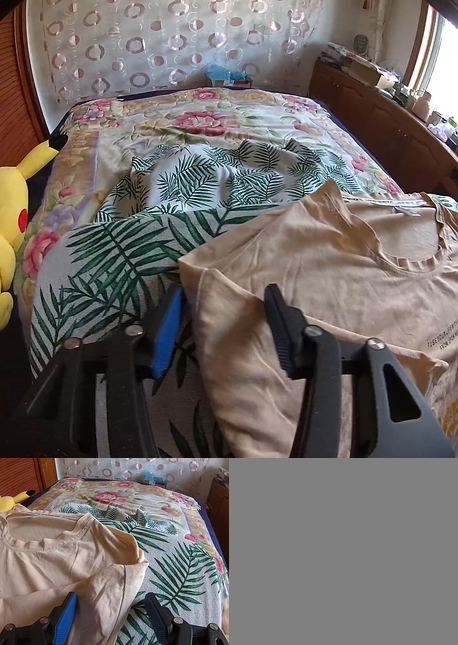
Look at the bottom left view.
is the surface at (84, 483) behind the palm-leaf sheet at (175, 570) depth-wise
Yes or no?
yes
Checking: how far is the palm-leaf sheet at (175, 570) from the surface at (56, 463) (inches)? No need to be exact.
96 in
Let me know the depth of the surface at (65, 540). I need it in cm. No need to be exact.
17 cm
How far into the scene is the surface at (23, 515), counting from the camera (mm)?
222 mm
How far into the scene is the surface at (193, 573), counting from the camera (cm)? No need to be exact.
14 cm
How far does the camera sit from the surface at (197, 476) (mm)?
1323 mm
